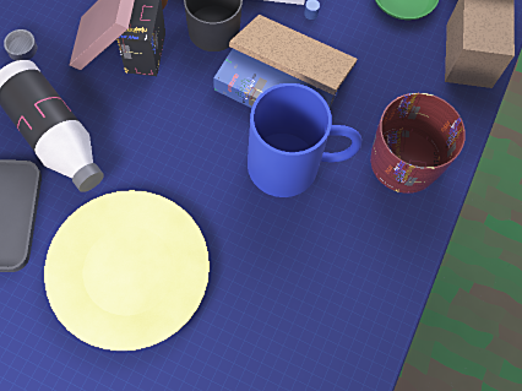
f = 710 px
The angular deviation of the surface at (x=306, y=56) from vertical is 61°.
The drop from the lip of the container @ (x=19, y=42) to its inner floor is 0.4 in.
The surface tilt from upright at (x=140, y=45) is 1°.
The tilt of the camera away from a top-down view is 21°.
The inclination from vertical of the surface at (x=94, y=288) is 90°.
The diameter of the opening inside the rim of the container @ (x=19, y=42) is 1.2 in.
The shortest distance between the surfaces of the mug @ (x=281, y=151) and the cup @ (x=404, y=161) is 0.7 in.
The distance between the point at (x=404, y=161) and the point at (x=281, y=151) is 7.1 in.
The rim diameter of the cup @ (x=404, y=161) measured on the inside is 3.2 in.
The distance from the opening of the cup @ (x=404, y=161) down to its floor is 2.9 in.
